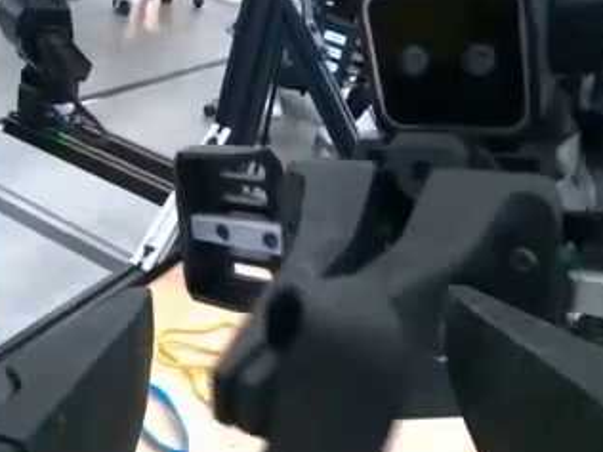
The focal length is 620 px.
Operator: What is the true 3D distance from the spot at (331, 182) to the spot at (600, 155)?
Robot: about 12.3 centimetres
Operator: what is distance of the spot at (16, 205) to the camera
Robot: about 212.9 centimetres
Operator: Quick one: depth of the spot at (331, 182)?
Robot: about 16.4 centimetres
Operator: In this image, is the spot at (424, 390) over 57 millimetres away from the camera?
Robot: yes
